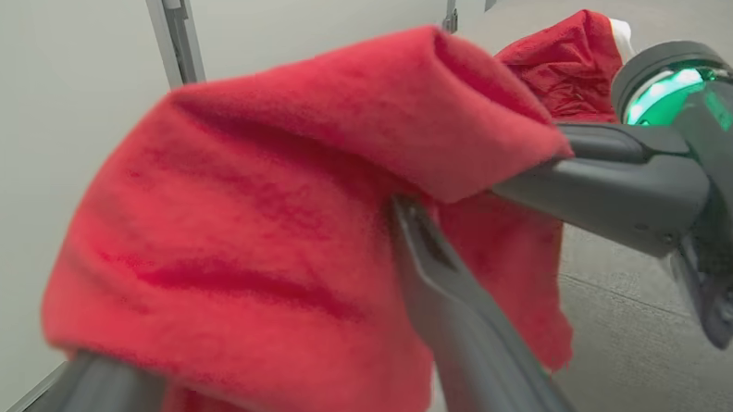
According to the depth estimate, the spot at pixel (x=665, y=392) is 37.1cm from the camera.
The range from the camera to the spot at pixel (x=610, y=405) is 40.1cm.
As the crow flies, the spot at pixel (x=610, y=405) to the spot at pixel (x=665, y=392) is 4.6cm.
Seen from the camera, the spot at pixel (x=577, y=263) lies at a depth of 39.8cm.
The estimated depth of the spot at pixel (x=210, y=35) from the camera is 69.6cm.
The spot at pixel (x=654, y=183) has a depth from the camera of 13.5cm.
